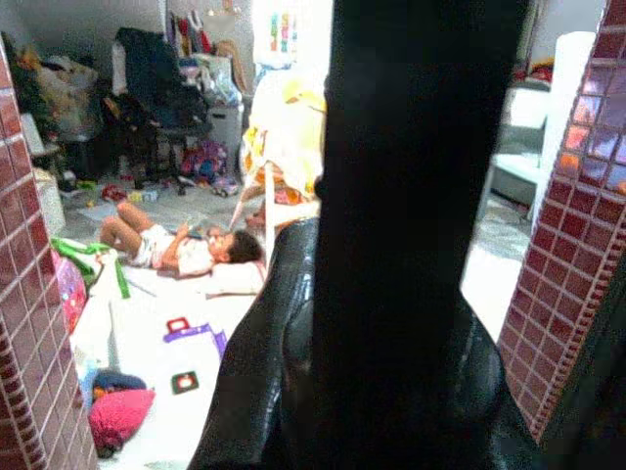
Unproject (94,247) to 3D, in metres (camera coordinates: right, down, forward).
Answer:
(-0.587, 0.036, 1.066)

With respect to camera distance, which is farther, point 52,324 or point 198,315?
point 198,315

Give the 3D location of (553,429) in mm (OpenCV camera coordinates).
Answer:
(498, 407, 827)

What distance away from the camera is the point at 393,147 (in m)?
0.056

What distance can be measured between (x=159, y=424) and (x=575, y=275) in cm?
104.0

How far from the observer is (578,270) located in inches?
28.35

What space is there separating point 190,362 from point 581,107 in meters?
1.211

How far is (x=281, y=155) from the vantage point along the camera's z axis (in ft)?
5.182

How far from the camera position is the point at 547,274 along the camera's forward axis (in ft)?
2.595

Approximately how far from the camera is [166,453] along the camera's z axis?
3.237 feet

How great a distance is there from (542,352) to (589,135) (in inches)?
16.85

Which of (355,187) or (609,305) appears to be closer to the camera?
(355,187)

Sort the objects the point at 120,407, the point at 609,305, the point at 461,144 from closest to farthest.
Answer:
the point at 461,144 < the point at 609,305 < the point at 120,407

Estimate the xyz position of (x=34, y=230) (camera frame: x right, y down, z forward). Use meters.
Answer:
(-0.375, -0.004, 0.535)

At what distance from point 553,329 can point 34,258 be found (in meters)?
0.891

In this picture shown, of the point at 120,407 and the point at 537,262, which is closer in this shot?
the point at 537,262

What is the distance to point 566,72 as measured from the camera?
1.058m

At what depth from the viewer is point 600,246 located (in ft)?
2.225

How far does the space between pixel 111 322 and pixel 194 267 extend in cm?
59.0

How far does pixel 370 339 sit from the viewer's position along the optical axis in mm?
61

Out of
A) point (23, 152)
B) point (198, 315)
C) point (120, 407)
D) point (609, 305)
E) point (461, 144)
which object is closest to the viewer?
point (461, 144)

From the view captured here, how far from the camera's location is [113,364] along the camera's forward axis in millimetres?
1167

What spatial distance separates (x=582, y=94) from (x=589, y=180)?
0.153 m
